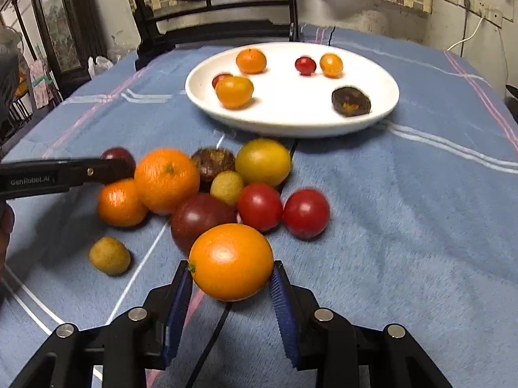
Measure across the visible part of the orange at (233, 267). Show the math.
Actual span ≈ 3.5 cm
Edges: (217, 225), (245, 298)
Span in pixels = √((245 - 217)² + (298 - 225)²) = 78 px
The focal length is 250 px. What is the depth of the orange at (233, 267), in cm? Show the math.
Depth = focal length · actual span / span in pixels = 250 · 3.5 / 78 = 11.2 cm
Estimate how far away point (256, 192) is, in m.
0.159
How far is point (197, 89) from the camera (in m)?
0.278
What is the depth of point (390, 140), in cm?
20.8
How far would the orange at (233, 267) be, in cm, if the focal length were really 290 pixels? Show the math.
Depth = focal length · actual span / span in pixels = 290 · 3.5 / 78 = 13.0 cm
